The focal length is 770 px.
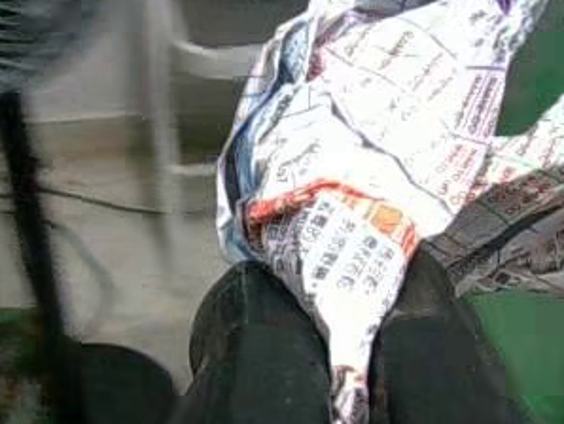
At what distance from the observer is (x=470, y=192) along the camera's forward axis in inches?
3.88

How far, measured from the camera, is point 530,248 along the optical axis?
112 millimetres

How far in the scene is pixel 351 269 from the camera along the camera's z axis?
0.075m

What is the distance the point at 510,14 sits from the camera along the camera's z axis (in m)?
0.111

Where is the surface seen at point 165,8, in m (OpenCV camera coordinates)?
(-0.162, -0.280, 1.071)

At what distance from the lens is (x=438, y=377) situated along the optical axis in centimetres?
6.4

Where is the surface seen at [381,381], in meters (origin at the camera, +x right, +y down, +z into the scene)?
(0.008, 0.015, 0.066)

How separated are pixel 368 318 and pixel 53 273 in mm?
779

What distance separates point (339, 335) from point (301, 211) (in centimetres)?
1.7

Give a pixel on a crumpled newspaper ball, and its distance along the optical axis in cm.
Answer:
[453, 150], 9.7 cm

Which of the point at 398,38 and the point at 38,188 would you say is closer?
the point at 398,38

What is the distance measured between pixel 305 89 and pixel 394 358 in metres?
0.047

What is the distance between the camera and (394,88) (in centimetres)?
10.3

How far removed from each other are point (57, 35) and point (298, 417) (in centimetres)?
51.7

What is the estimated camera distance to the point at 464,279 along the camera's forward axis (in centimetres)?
11.2

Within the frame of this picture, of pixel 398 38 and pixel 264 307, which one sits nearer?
pixel 264 307

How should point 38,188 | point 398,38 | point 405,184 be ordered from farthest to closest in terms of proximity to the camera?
point 38,188 > point 398,38 > point 405,184

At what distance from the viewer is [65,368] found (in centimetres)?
87.6
